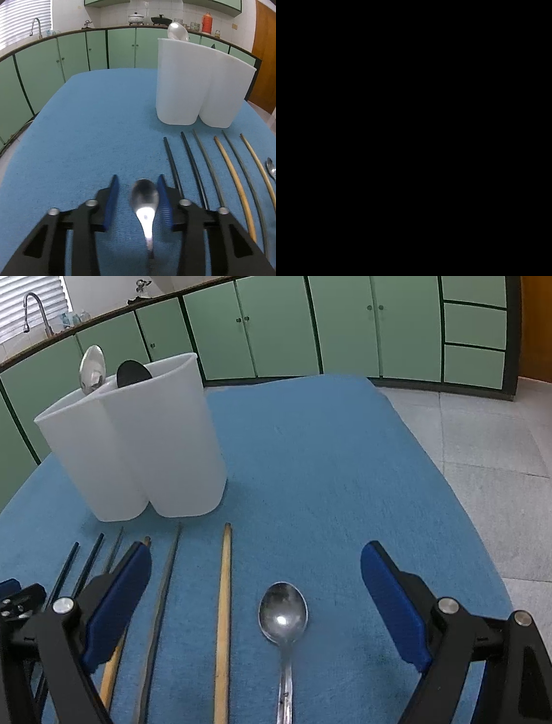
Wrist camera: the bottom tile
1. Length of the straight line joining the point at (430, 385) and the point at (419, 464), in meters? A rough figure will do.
1.51
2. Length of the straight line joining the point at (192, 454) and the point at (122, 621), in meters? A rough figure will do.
0.15
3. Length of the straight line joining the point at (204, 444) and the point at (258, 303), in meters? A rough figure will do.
1.71
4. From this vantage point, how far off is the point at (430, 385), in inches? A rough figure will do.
56
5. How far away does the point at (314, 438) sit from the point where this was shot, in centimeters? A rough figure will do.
31
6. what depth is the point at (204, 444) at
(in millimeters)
220
